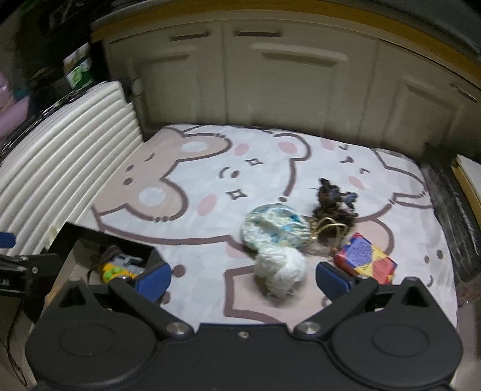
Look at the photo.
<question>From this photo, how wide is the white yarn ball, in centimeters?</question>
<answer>6.1 centimeters</answer>
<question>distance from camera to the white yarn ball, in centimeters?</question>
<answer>25.4 centimeters</answer>
